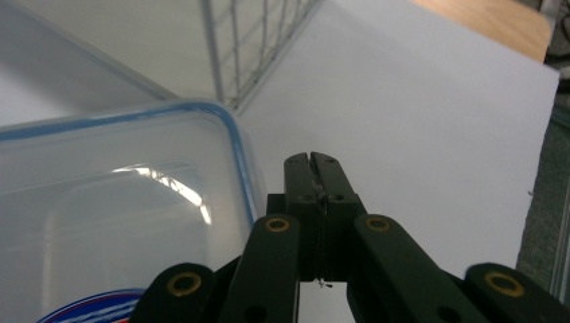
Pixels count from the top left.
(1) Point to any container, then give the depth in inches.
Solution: (121, 202), 7.1 inches
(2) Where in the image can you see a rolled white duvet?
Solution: This photo doesn't show any rolled white duvet.
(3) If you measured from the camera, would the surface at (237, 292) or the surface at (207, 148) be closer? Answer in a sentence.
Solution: In the depth comparison of the surface at (237, 292) and the surface at (207, 148), the closer one is the surface at (237, 292).
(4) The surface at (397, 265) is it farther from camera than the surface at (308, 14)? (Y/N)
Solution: N
